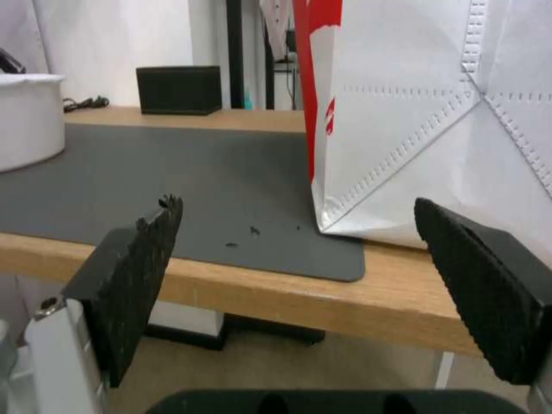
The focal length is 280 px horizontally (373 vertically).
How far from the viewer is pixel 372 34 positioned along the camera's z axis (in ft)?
0.700

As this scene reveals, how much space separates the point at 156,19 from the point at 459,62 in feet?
2.911

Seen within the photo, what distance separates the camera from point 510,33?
7.17 inches

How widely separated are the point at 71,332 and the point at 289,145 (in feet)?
1.545

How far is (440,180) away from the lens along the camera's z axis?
0.216 metres

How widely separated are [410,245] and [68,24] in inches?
44.57

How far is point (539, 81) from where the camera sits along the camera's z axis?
18.2cm

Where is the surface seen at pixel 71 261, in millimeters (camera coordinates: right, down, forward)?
(-196, 40, 264)

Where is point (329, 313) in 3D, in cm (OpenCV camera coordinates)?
(4.1, 6.2, 21.7)

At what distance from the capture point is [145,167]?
1.425 ft

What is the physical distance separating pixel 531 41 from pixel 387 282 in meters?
0.154

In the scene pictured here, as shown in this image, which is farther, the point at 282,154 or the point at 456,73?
the point at 282,154

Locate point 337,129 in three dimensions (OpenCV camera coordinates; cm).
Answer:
(5.2, -5.0, 24.1)

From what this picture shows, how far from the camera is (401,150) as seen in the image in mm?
223

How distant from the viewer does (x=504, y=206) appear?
205 mm

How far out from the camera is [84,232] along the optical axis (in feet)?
0.947

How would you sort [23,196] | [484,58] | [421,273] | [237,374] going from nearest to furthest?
[484,58] < [421,273] < [23,196] < [237,374]

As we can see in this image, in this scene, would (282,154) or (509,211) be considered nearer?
(509,211)

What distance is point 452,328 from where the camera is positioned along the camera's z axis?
198 millimetres

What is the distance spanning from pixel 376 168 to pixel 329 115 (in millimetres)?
52

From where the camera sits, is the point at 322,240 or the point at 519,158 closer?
the point at 519,158

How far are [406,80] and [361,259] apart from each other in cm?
11.3

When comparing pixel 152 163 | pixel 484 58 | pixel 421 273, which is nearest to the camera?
pixel 484 58
